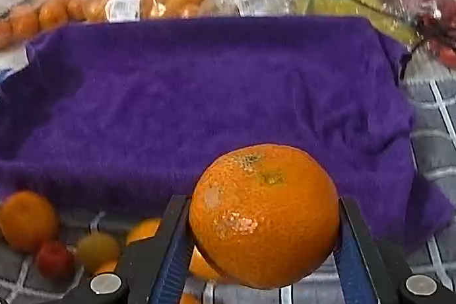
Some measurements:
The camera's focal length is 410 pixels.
From the towel at pixel (114, 115) to the orange at pixel (264, 207): what is the 3D move in camera-relative left/right, up/down and forward/back? Answer in millimeters. No need to be exact.
128mm to the right, 15mm down, 237mm back
Is the orange at pixel (264, 207) too wide for fingers limited to a 60mm opening?
nope
